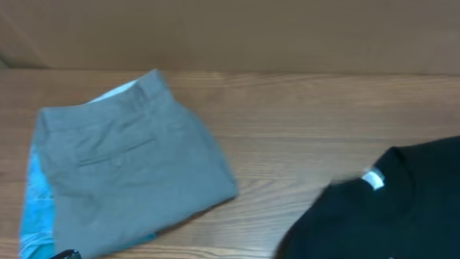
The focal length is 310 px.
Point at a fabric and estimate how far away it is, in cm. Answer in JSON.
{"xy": [136, 169], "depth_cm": 48.9}
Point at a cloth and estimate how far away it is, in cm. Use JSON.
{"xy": [450, 216], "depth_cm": 53.1}
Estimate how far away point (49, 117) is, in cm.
48.7
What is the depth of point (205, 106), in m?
0.64
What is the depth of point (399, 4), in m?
0.52
